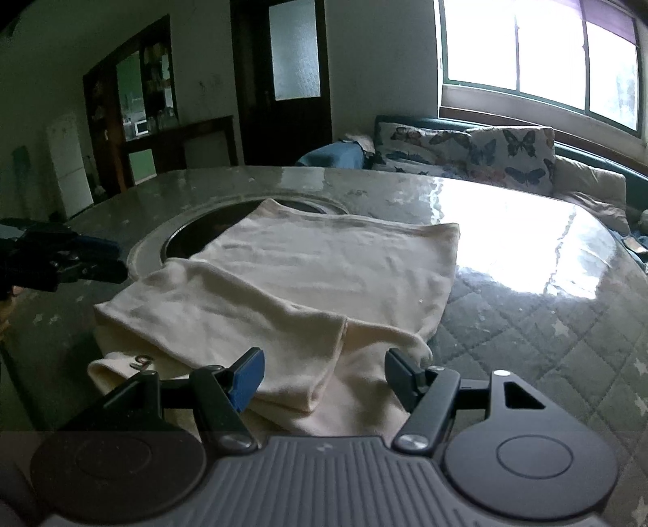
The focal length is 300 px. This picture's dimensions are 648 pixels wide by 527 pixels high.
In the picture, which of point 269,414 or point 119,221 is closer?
point 269,414

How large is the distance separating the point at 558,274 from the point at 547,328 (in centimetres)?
10.9

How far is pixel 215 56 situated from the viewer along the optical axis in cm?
201.4

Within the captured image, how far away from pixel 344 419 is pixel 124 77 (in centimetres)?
514.9

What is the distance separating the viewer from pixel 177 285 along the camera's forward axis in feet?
0.81

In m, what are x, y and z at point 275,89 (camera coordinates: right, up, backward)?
(-0.451, 1.747, -2.338)

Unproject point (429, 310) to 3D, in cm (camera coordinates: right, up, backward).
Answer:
(8.2, -2.3, -22.6)

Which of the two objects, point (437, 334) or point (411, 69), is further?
point (411, 69)

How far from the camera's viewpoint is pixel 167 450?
0.05 meters

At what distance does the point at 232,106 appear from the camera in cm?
224.5

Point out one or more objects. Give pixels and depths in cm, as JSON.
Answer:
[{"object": "small tag", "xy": [142, 360], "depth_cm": 18.0}]

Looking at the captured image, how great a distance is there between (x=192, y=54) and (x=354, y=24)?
1588mm

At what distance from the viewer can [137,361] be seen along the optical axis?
0.580 feet

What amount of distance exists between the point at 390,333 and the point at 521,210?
1.322 ft

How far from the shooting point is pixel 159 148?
2.57m

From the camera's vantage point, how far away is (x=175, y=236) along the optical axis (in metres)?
0.41

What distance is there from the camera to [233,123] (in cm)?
233.0

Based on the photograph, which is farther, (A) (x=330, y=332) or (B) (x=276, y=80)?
(B) (x=276, y=80)
